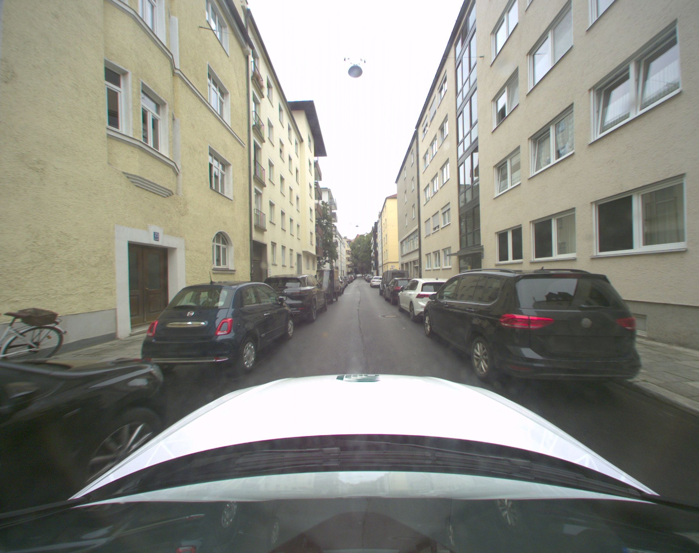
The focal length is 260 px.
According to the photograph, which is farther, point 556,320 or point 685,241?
point 685,241

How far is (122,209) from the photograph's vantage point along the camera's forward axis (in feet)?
21.1

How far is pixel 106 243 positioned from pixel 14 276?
181 cm

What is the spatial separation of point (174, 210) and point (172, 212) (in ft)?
0.51

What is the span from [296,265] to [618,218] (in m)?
21.8

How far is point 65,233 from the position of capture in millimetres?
5182

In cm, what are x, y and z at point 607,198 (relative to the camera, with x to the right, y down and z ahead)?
(591, -177, 610)

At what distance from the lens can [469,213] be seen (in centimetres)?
1490

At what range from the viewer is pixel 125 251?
21.2ft

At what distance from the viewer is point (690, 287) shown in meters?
4.57

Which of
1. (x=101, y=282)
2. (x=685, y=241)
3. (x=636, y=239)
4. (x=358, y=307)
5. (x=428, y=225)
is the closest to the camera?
(x=685, y=241)

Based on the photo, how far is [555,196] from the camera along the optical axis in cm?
763

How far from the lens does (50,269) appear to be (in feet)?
16.0

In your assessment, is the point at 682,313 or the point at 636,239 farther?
the point at 636,239

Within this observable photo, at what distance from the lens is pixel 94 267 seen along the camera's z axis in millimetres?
5718

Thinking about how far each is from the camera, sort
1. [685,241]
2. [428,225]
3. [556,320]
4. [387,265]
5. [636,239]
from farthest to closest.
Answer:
[387,265] > [428,225] > [636,239] > [685,241] > [556,320]

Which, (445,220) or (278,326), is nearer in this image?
(278,326)

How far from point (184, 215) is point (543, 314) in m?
10.0

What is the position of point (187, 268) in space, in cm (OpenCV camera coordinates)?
(-564, -22, 881)

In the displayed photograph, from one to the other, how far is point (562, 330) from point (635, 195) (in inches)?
186

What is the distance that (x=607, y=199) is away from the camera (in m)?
6.12

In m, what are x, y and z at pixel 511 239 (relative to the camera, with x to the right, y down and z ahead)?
(6.01, -1.34, 9.99)

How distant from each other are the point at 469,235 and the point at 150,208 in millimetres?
14476
